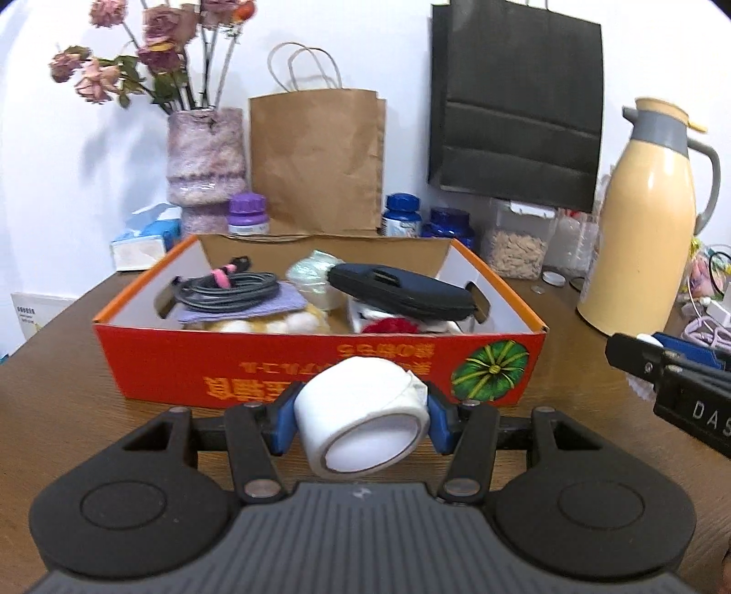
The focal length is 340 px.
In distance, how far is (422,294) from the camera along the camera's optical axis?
0.773 ft

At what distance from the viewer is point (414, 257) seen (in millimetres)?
419

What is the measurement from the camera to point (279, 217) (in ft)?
1.689

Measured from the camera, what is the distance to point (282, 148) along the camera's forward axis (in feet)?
1.537

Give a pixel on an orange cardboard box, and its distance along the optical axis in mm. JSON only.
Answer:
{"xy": [274, 370], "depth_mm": 210}

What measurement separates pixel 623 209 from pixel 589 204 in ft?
0.432

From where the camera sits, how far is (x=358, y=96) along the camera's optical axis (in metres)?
0.429

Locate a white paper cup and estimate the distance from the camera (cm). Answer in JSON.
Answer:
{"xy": [361, 402], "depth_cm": 11.0}

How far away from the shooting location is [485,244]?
509 millimetres

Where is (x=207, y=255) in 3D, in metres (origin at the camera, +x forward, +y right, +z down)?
(0.397, -0.197, -0.062)

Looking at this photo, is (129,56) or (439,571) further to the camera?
(129,56)

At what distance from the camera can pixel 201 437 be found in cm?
8.9

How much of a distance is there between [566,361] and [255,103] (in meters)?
0.552

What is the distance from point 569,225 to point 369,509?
669 millimetres

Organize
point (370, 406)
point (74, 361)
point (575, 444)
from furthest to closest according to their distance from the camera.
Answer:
1. point (74, 361)
2. point (370, 406)
3. point (575, 444)

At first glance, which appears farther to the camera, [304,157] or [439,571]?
[304,157]

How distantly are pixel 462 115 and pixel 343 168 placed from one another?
18.7 cm

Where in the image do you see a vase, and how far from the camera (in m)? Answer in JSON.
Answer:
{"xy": [206, 156], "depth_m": 0.419}

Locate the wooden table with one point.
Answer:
[55,393]

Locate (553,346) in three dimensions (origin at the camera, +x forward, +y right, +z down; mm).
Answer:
(331, 209, 46)

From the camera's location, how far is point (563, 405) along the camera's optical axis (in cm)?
24.7
